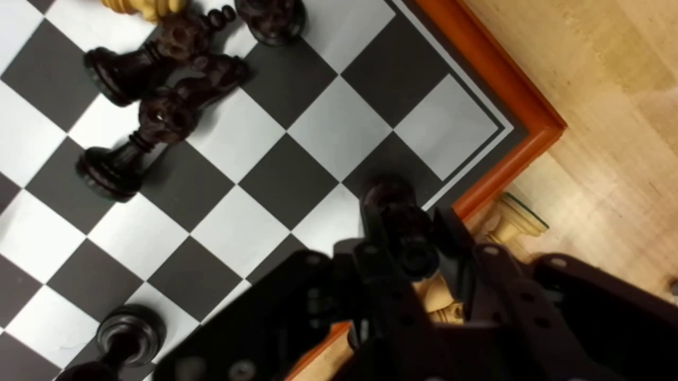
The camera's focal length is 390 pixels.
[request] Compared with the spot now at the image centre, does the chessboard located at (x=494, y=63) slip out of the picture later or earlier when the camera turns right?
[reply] later
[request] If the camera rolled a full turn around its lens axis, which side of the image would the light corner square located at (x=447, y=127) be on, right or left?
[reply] right
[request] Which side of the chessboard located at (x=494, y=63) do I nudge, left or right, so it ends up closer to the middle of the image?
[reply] right
